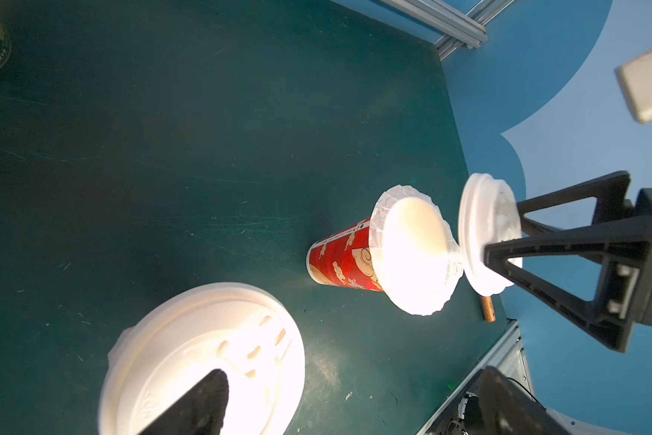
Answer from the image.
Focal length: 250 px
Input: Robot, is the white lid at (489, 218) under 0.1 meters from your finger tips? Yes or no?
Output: no
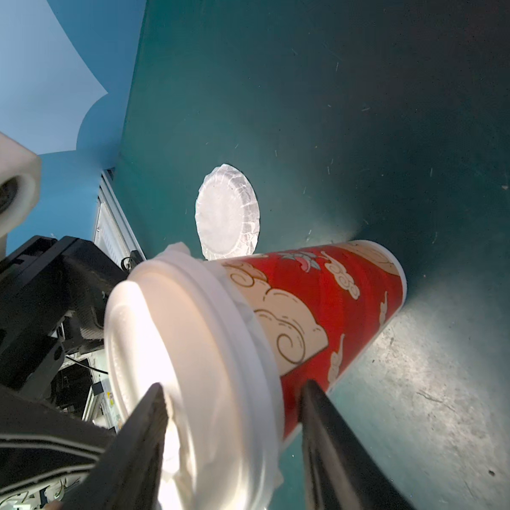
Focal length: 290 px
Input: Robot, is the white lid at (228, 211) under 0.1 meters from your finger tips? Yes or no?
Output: no
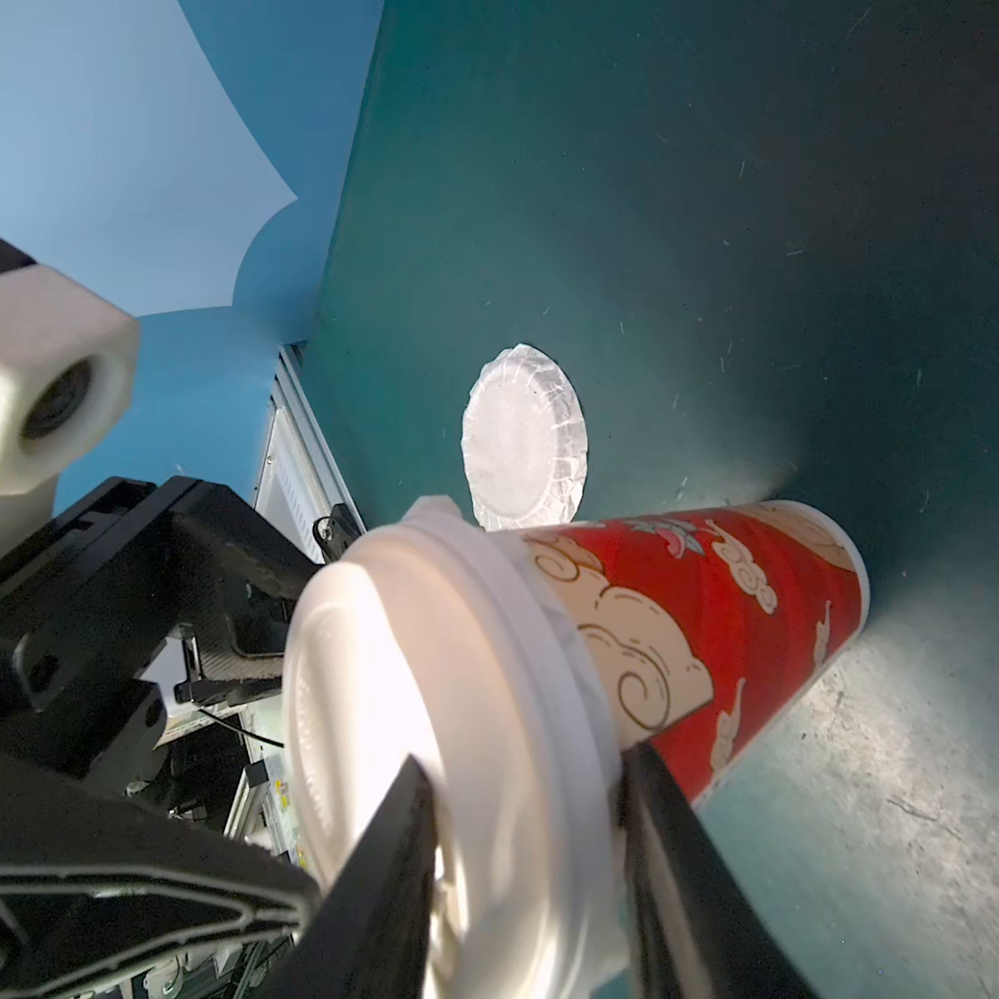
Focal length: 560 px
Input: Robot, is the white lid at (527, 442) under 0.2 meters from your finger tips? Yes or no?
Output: no
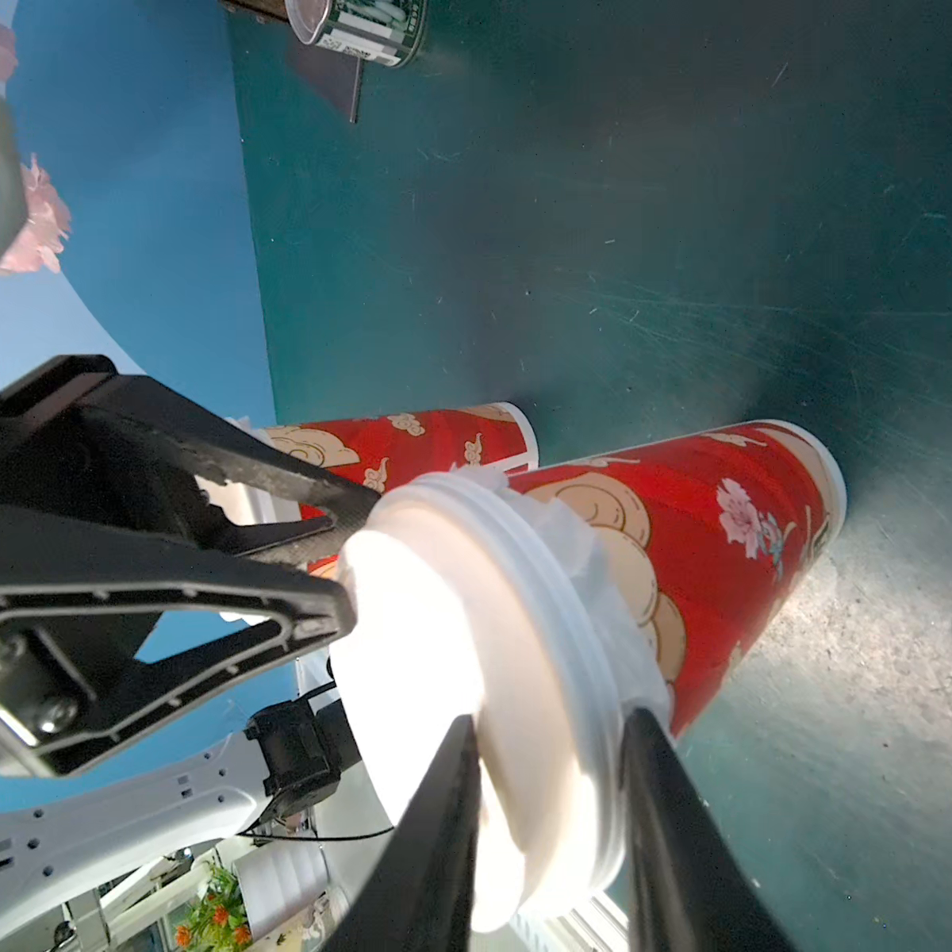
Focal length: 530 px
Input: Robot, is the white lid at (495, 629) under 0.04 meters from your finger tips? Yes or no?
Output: yes
